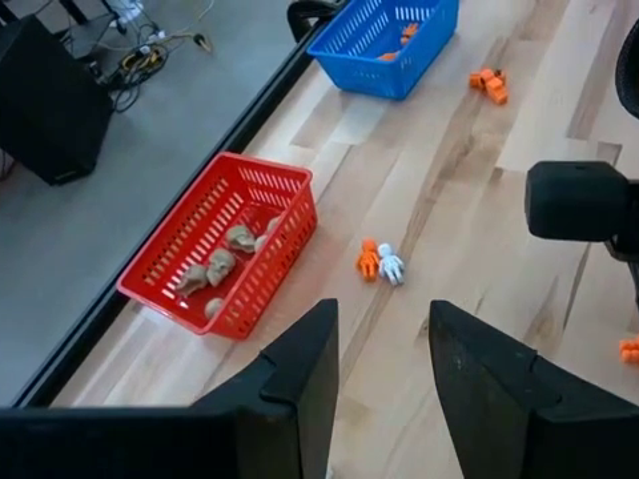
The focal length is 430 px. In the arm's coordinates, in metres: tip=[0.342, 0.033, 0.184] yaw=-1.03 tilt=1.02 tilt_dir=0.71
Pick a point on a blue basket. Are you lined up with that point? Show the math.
Blue basket: pixel (406, 59)
Where the gripper would land if lowered straight down: (452, 462)
Error right in the picture ~ 0.012 m (as if seen from straight overhead; perspective puts the point's pixel left of the landing spot)
Error up in the picture ~ 0.347 m
Picture right, in the arm's axes = (cos(yaw), sin(yaw)) = (cos(-1.03), sin(-1.03)) = (0.515, -0.857)
Picture up, in the arm's axes = (-sin(yaw), cos(yaw)) = (0.857, 0.515)
Move = error right * picture right + error up * picture up = 0.012 * (0.515, -0.857) + 0.347 * (0.857, 0.515) = (0.304, 0.168) m
New position = tip + move = (0.342, 0.033) + (0.304, 0.168) = (0.646, 0.201) m
Length of the move = sqrt(0.304**2 + 0.168**2) = 0.347 m
Lined up (within 0.02 m)? 0.347 >= 0.02, so no
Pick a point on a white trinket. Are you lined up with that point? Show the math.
White trinket: pixel (392, 266)
Where the gripper would land if lowered straight down: (452, 462)
Error right in the picture ~ -0.024 m
Error up in the picture ~ 0.136 m
Picture right, in the arm's axes = (cos(yaw), sin(yaw)) = (cos(-1.03), sin(-1.03)) = (0.515, -0.857)
Picture up, in the arm's axes = (-sin(yaw), cos(yaw)) = (0.857, 0.515)
Move = error right * picture right + error up * picture up = -0.024 * (0.515, -0.857) + 0.136 * (0.857, 0.515) = (0.104, 0.091) m
New position = tip + move = (0.342, 0.033) + (0.104, 0.091) = (0.446, 0.124) m
Length of the move = sqrt(0.104**2 + 0.091**2) = 0.138 m
Lined up (within 0.02 m)? 0.138 >= 0.02, so no
